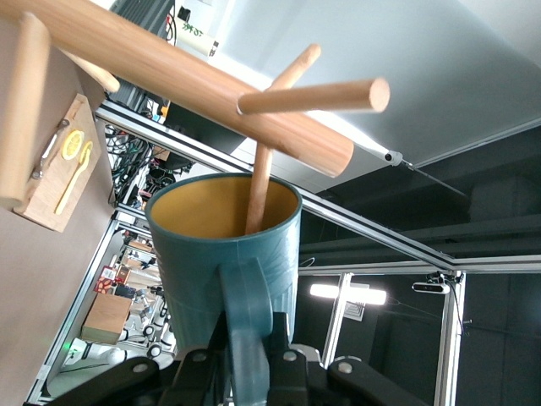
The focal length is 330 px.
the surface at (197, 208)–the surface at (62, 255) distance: 105.4 centimeters
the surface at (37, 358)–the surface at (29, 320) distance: 62.4 centimeters
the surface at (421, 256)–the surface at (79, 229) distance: 116.2 centimeters
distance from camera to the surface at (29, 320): 96.2 centimeters
